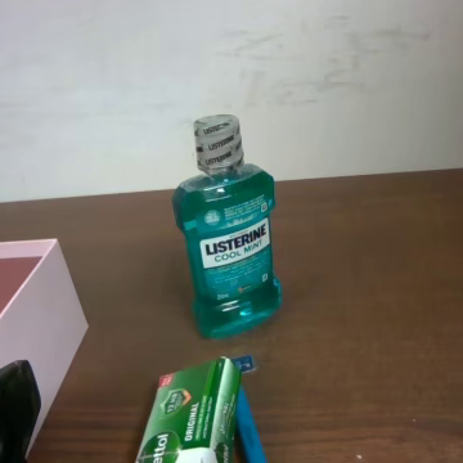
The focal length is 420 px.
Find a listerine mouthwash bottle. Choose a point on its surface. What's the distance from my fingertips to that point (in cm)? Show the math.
Where the fingertips would meet: at (237, 383), depth: about 9.5 cm
Listerine mouthwash bottle: at (223, 199), depth: about 28.9 cm
Ahead = object depth - fingertip depth = 28.9 - 9.5 = 19.4 cm
Right of the fingertips: about -1.0 cm
Down from the fingertips: about -5.6 cm
Distance = sqrt(ahead^2 + right^2 + down^2) = sqrt(19.4^2 + (-1.0)^2 + (-5.6)^2) = 20.2 cm
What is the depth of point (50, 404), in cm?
30.4
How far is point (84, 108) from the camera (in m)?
0.579
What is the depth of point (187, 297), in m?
0.400
